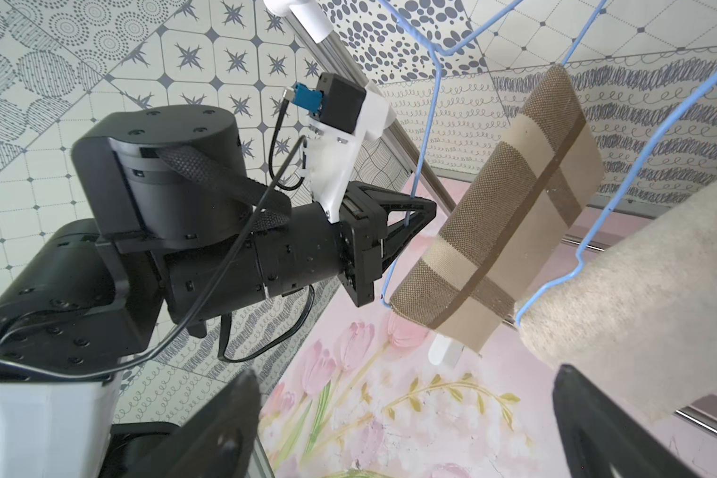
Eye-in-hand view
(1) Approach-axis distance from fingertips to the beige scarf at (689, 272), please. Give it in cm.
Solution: 10.1
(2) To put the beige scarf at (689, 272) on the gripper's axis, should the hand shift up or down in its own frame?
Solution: down
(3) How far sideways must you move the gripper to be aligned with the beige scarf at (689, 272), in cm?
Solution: right by 18.1
